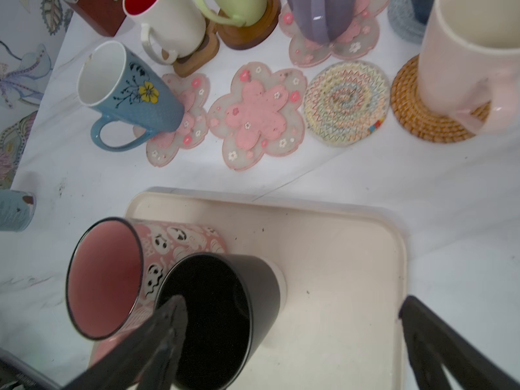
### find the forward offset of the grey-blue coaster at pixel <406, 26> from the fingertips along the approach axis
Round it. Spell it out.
twenty-five centimetres

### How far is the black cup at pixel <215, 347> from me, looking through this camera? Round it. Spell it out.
nineteen centimetres

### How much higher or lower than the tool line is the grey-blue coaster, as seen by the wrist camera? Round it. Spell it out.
up: thirteen centimetres

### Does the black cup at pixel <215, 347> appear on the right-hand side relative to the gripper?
no

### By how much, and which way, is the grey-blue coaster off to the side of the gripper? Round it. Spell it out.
right: fourteen centimetres

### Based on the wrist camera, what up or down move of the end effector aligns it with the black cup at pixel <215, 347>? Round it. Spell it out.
down: twelve centimetres

